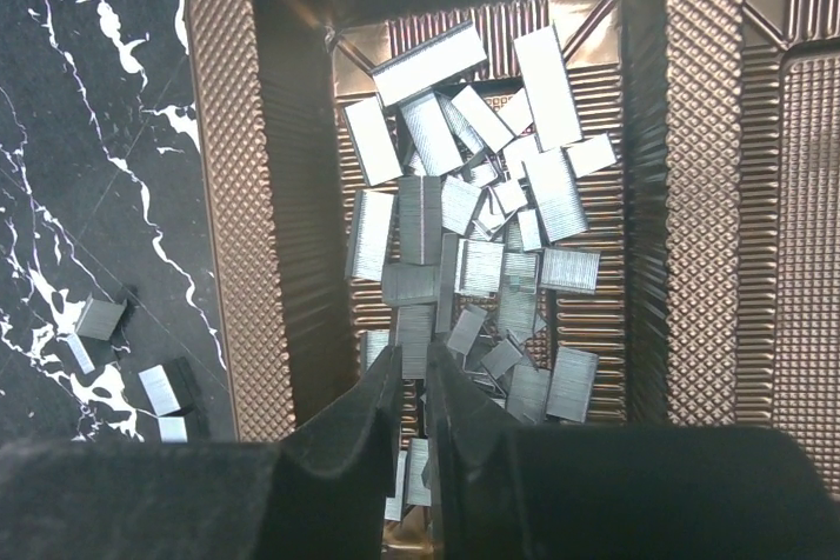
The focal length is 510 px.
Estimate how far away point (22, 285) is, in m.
0.22
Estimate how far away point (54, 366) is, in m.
0.22
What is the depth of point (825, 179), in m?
0.14
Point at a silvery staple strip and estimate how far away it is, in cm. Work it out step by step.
Pixel: (535, 47)
Edges: (533, 32), (562, 144)
Span in pixels = √((562 − 533)² + (144 − 32)²) = 116 px
True span ≈ 3.3 cm
Depth = focal length × true span / span in pixels = 510 × 3.3 / 116 = 14.5 cm
